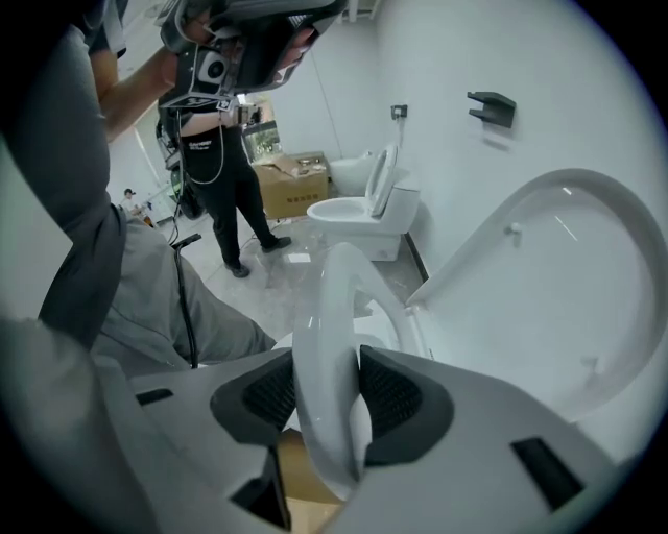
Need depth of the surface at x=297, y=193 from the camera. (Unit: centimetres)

156.5

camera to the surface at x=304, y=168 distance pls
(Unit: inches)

63.3

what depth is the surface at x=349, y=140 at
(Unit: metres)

1.912

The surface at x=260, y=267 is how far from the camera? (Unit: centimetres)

127.3

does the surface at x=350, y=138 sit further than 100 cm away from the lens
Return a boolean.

True

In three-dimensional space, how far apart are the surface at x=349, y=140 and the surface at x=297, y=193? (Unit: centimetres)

127.8

